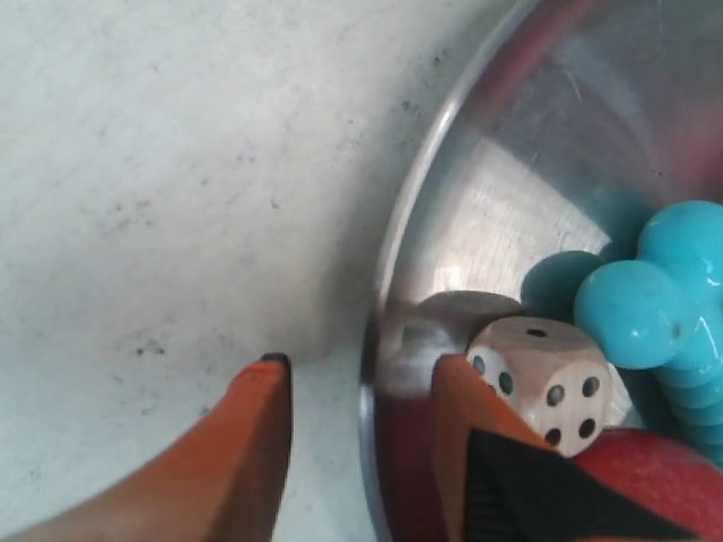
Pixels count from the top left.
[request] distance from camera to the die at (542, 378)?
[reply] The die at (542, 378) sits about 130 mm away.
[request] How much further from the camera does pixel (562, 218) appear to be than pixel (263, 195)?
[reply] By about 30 mm.
[request] How far is pixel (526, 259) from me, looking through this camera?
[reply] It's 153 mm away.
[request] please estimate depth for pixel (520, 340)
[reply] Somewhere near 139 mm.
[request] How distant is pixel (86, 269) from pixel (578, 252)?
[reply] Somewhere around 127 mm.
[request] Need the farther of pixel (578, 252) and pixel (86, 269) from the camera.
[reply] That would be pixel (578, 252).
